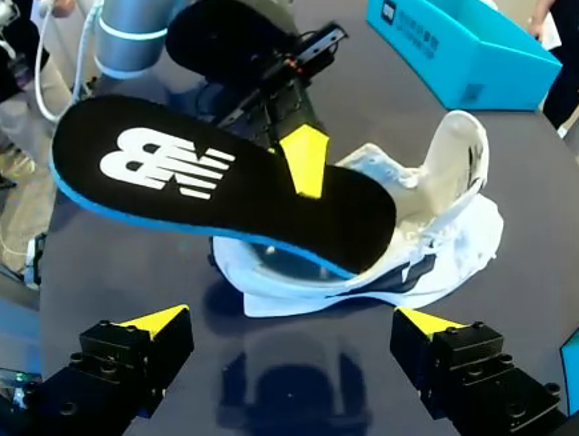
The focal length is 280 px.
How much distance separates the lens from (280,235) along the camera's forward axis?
0.132 m

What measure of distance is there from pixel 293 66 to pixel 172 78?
37.4 centimetres

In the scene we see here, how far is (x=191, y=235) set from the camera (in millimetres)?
292

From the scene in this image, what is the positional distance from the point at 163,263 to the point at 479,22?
0.853 meters

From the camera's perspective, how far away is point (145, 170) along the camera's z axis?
0.096 meters

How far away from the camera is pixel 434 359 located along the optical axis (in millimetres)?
70

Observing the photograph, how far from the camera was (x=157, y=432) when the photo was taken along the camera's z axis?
0.191m

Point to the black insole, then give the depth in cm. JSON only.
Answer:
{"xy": [209, 180], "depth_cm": 11.4}

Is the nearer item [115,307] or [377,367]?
[377,367]

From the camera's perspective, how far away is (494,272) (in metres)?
0.262

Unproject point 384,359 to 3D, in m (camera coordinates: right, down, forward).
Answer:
(0.088, 0.133, 0.230)

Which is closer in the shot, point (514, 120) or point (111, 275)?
point (111, 275)

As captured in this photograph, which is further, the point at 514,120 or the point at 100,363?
the point at 514,120

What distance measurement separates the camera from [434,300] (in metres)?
0.245

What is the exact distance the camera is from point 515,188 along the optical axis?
317 millimetres

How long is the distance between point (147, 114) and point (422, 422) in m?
0.320

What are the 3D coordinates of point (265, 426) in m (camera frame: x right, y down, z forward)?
(-0.022, 0.188, 0.202)

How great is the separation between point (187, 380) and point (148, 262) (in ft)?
0.434
